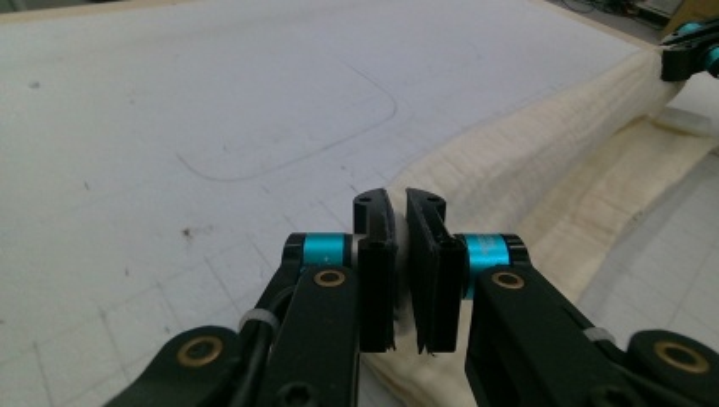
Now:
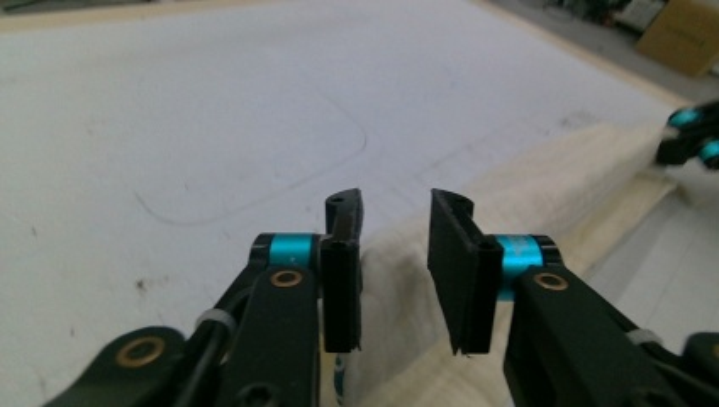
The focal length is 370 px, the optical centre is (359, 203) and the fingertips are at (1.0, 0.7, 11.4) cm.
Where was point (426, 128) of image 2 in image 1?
[454, 95]
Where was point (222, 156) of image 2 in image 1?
[257, 122]
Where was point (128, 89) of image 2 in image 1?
[164, 64]
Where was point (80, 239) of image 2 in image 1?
[128, 193]
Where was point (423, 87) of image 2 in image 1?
[448, 59]
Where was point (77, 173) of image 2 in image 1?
[122, 137]
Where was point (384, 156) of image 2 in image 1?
[414, 121]
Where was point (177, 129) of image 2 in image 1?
[212, 99]
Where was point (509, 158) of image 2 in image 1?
[540, 122]
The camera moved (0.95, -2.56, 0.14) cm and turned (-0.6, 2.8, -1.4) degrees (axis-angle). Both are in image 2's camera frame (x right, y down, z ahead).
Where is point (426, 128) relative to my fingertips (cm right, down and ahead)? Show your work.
Same point in image 1: (454, 95)
Lens distortion: small
With the camera's turn undone = (454, 95) rotated by (0.6, -2.8, 1.4) degrees = (438, 94)
Parallax in y = 94 - 128 = -34 px
Pixels from centre = 94 - 203 = -109 px
Depth = (focal length * move down - pixels from centre * move ahead) / parallax = (370 * (-2.56) - (-109) * 0.14) / (-34) = (-947.2 - (-15.26)) / (-34) = -931.94 / (-34) = 27.4 cm
Right of the camera = (x - centre x) * depth / focal length = (426 - 359) * 27.4 / 370 = 5.0 cm
Down from the camera = (y - centre y) * depth / focal length = (128 - 203) * 27.4 / 370 = -5.6 cm
From the fingertips = (right, down, depth) - fingertips = (5.0, -5.6, 27.4) - (1.0, 0.7, 11.4) = (4.0, -6.3, 16.0) cm
Between the fingers? no
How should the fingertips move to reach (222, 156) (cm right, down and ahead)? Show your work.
Same point in image 1: (257, 122)
Lens distortion: small
With the camera's turn undone = (257, 122) rotated by (0.6, -2.8, 1.4) degrees = (239, 114)
Parallax in y = 114 - 156 = -42 px
Pixels from centre = 114 - 203 = -89 px
Depth = (focal length * move down - pixels from centre * move ahead) / parallax = (370 * (-2.56) - (-89) * 0.14) / (-42) = (-947.2 - (-12.46)) / (-42) = -934.74 / (-42) = 22.3 cm
Right of the camera = (x - centre x) * depth / focal length = (222 - 359) * 22.3 / 370 = -8.3 cm
Down from the camera = (y - centre y) * depth / focal length = (156 - 203) * 22.3 / 370 = -2.8 cm
From the fingertips = (right, down, depth) - fingertips = (-8.3, -2.8, 22.3) - (1.0, 0.7, 11.4) = (-9.3, -3.5, 10.9) cm
Between the fingers? no
